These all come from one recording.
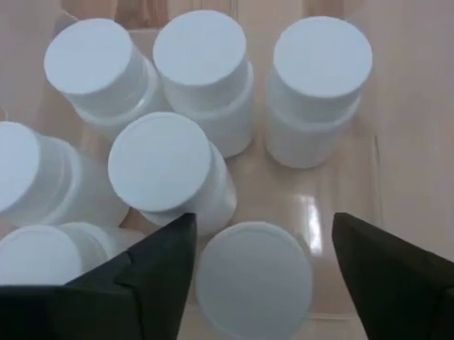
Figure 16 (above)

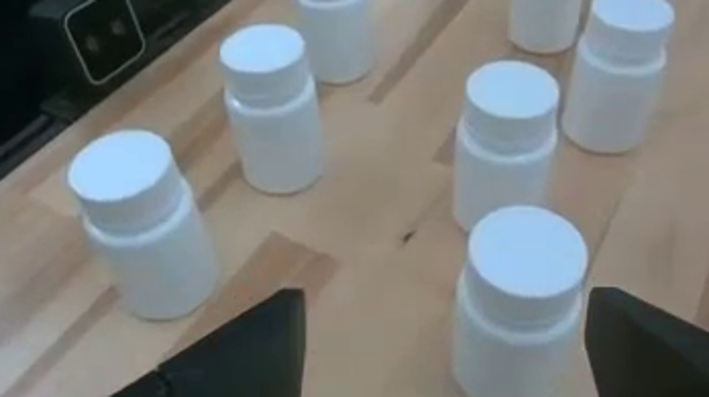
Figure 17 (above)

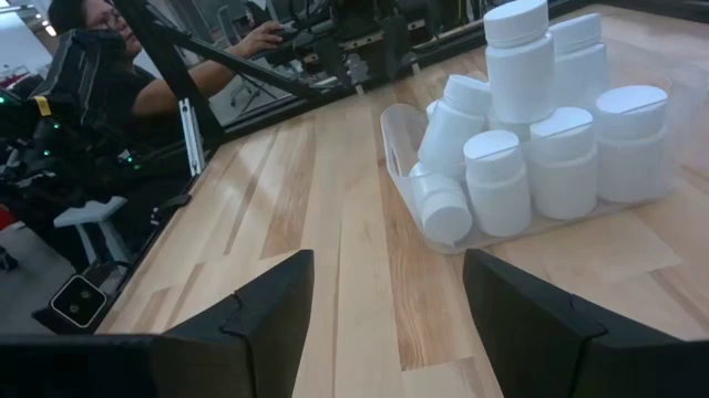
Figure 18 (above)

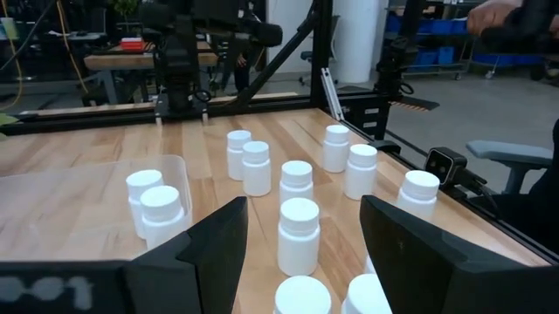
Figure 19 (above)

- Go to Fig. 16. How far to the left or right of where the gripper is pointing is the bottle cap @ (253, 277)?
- The lateral shift required before the jaws line up with the bottle cap @ (253, 277) is 0.5cm left.
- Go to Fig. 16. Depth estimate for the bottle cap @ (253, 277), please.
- The bottle cap @ (253, 277) has a depth from the camera of 9.2cm.
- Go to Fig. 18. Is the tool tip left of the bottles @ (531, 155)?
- Yes
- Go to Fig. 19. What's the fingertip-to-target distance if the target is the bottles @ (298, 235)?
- The Euclidean distance from the gripper fingertips to the bottles @ (298, 235) is 15.2cm.
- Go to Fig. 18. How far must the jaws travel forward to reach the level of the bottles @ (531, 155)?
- Depth-wise, along the approach, the bottles @ (531, 155) lies in front of the fingers by 13.5cm.
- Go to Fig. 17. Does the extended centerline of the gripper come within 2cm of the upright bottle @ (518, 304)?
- No
